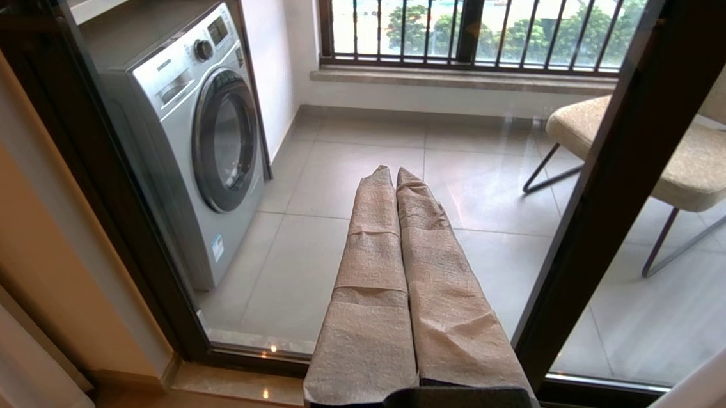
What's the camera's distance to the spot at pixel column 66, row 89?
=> approx. 696 mm
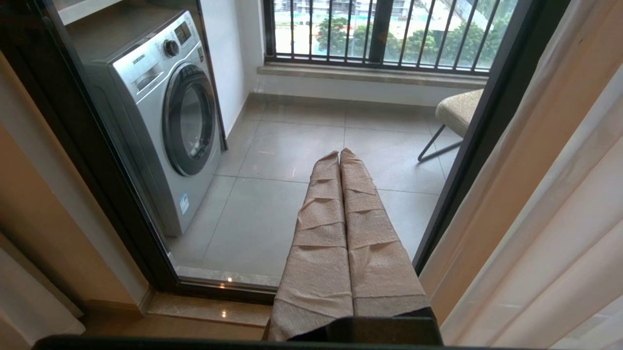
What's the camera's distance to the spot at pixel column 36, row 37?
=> approx. 589 mm
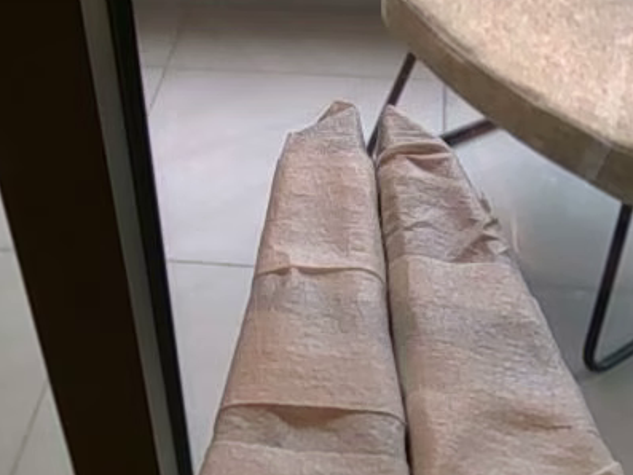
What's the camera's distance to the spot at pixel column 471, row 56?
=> approx. 1496 mm
